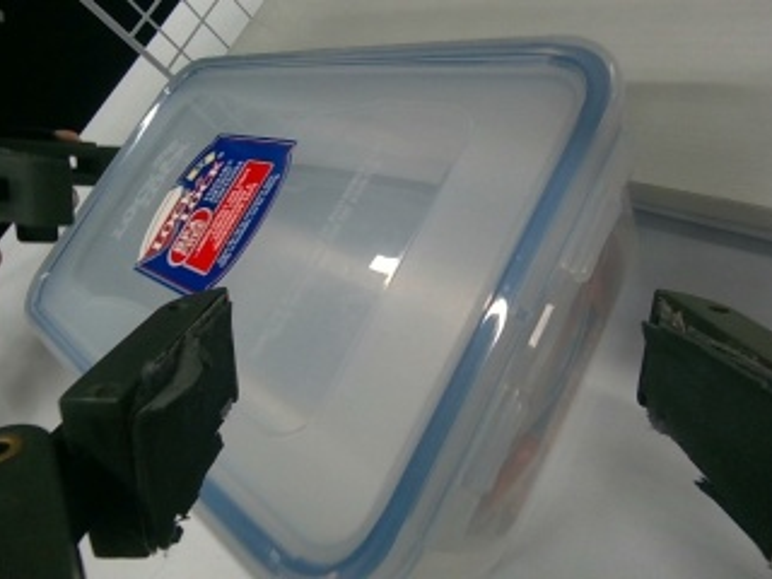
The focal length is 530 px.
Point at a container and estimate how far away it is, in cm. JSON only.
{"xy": [379, 186], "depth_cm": 11.9}
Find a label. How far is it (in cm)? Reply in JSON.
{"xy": [218, 203], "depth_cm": 15.0}
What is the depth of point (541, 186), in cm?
9.9
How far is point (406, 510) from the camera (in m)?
0.09
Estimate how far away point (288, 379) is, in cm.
10.8
